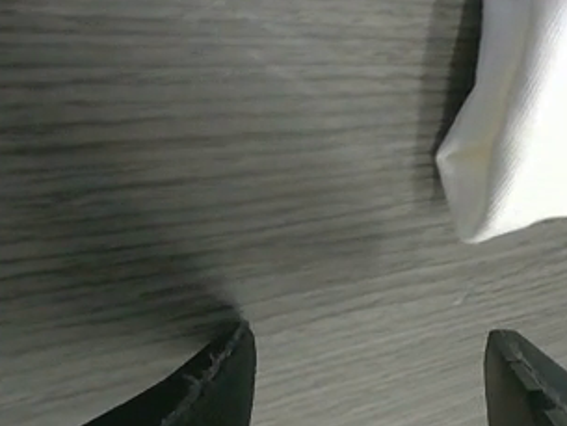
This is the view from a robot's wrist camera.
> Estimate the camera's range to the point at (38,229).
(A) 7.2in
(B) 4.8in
B
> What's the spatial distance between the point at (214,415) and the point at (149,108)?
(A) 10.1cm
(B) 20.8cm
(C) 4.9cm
C
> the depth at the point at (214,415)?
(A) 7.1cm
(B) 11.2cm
B
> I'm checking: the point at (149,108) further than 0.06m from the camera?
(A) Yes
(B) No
A
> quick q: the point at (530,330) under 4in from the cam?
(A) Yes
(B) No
B
